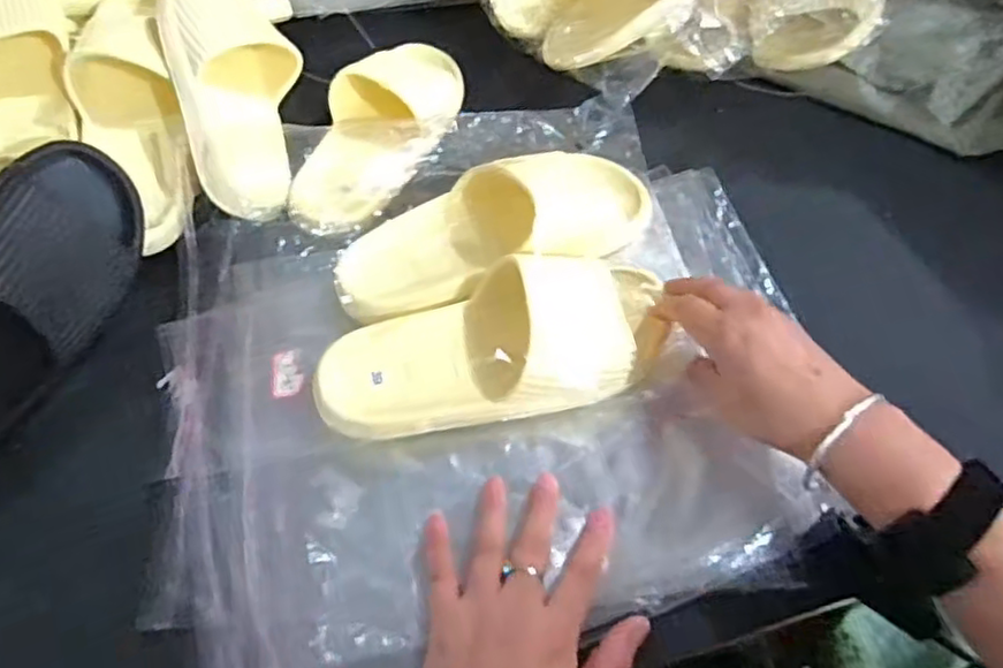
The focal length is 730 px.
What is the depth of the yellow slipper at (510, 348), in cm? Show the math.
Opposite edges: (312, 391), (662, 321)
Physical size across the view ≈ 24.0 cm
Size in the image = √((662 - 312)² + (391 - 321)²) = 357 px
Distance from the camera = focal length · physical size / size in the image = 730 · 24.0 / 357 = 49.1 cm
